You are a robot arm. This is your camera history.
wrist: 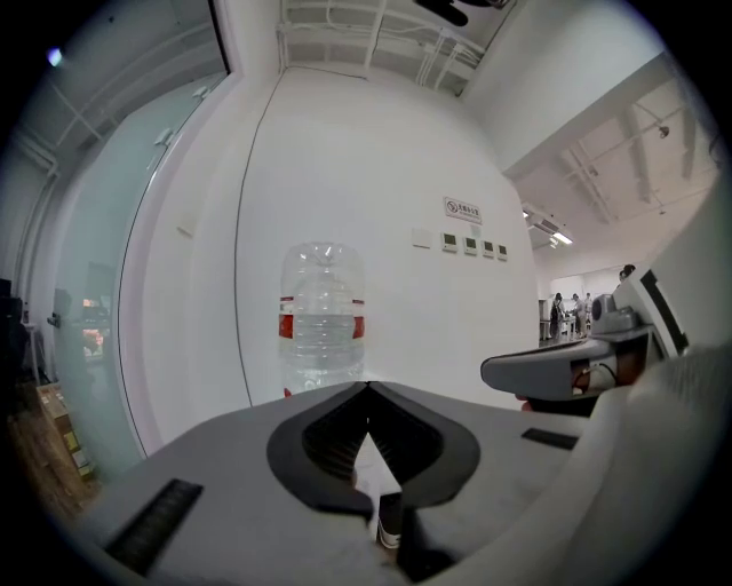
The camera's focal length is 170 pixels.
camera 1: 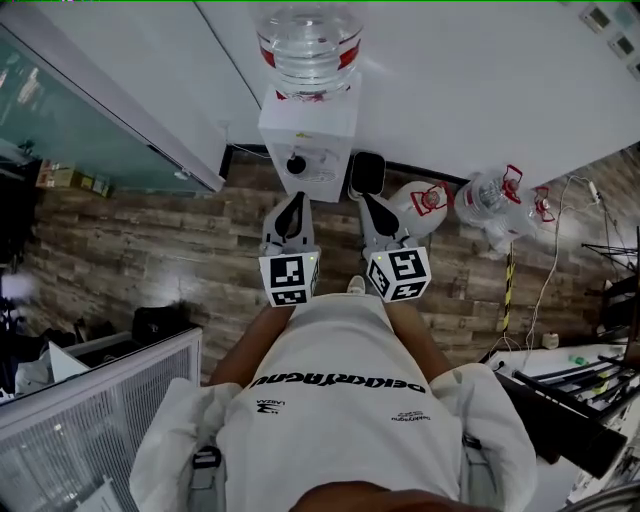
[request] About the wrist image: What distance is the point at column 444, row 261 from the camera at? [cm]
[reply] 78.5 cm
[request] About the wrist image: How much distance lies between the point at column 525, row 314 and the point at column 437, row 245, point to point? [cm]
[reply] 78.2 cm
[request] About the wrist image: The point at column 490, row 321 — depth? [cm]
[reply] 81.3 cm
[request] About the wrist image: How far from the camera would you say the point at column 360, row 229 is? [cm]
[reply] 71.5 cm
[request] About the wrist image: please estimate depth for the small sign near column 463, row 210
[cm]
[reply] 84.9 cm
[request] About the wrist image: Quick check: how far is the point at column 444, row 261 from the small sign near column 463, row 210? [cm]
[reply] 37.0 cm
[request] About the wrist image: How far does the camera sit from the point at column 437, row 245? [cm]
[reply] 78.6 cm
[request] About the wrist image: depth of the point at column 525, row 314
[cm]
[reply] 88.0 cm
